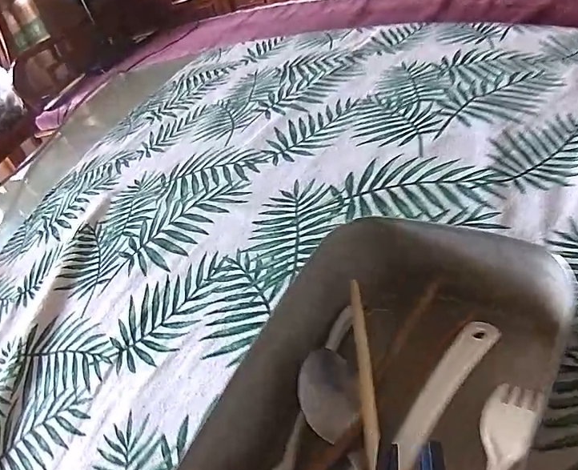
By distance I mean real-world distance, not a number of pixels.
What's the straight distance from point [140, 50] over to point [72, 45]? About 28.1 centimeters
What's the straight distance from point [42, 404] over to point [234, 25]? About 123.6 centimeters
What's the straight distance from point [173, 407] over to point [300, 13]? About 114.3 centimeters
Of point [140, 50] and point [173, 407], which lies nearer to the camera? Point [173, 407]
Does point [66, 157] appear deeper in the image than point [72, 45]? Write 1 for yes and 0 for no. 0
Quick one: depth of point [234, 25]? About 133.1 centimeters
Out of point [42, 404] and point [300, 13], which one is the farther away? Point [300, 13]
